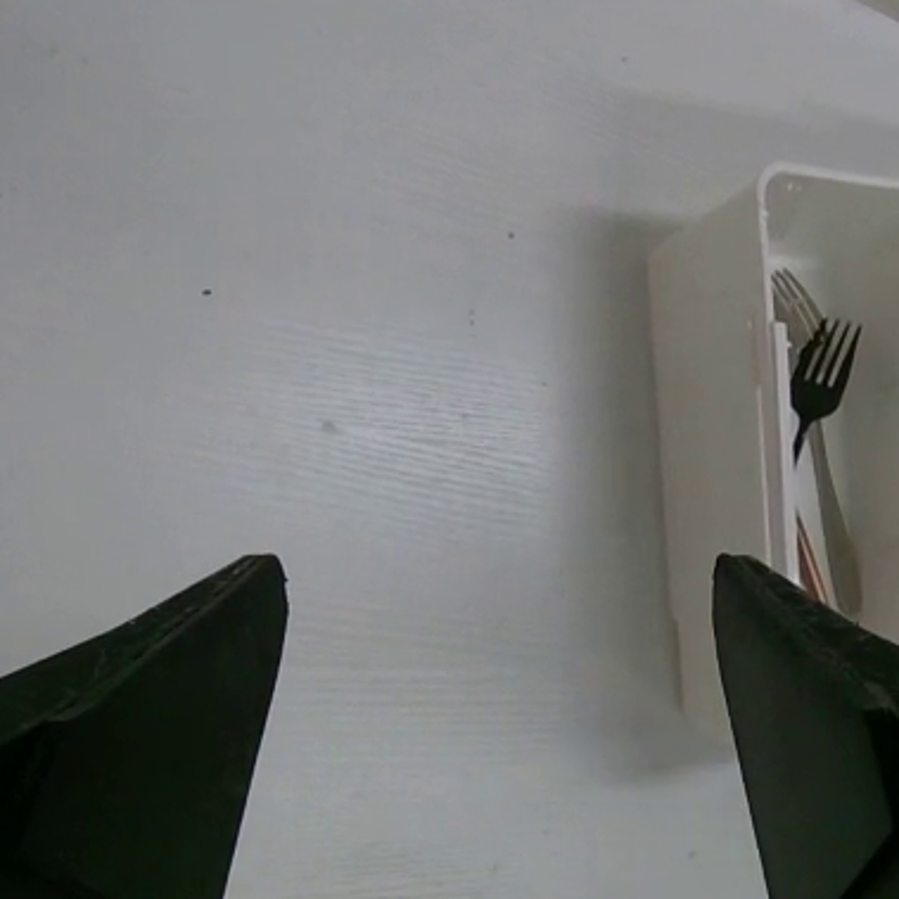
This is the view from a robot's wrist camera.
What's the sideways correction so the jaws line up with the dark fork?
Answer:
right: 6.2 inches
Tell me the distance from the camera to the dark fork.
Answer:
18.6 inches
